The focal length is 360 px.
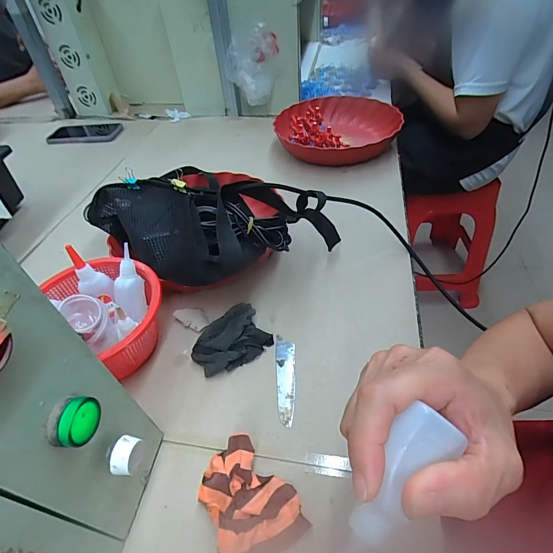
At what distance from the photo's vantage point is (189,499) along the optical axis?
303mm

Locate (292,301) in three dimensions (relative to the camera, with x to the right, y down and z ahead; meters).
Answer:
(0.020, 0.032, 0.457)

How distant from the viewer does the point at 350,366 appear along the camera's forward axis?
384 millimetres

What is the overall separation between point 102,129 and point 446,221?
1.240 m

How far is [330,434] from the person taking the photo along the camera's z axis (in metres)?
0.334

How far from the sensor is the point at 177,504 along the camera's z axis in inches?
11.88

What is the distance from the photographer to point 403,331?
16.09 inches

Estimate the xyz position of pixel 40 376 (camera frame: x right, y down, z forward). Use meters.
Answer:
(-0.131, 0.055, 0.198)

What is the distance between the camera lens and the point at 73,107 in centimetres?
92.4

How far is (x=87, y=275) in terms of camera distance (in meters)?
0.410

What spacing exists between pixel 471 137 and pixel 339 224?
0.553 m

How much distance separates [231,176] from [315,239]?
18.0cm

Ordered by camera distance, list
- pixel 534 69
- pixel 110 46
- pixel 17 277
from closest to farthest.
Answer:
1. pixel 17 277
2. pixel 534 69
3. pixel 110 46

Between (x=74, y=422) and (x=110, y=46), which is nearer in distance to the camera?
(x=74, y=422)

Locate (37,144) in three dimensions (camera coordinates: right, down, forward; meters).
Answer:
(-0.550, -0.304, 0.824)

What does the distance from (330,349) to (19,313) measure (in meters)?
0.298

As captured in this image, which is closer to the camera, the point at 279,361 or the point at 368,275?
the point at 279,361

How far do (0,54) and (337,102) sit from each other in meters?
1.039

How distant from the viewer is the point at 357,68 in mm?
1023

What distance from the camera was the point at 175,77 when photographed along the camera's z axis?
2.982 feet

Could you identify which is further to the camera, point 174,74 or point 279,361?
point 174,74

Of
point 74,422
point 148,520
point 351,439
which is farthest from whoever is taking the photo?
point 148,520

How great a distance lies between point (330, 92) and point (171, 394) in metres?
0.812
